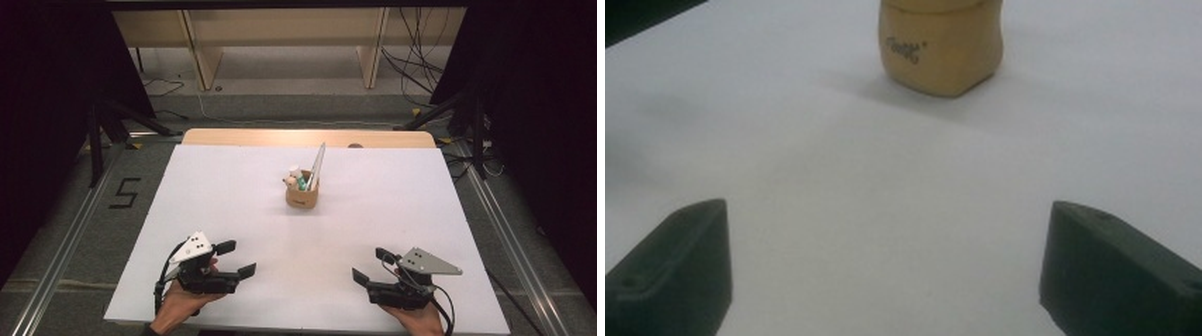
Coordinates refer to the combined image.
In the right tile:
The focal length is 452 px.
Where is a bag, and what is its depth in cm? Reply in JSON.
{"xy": [941, 28], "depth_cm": 26.9}
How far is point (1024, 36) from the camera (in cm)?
34.8
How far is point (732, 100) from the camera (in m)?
0.358
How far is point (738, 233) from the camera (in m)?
0.240
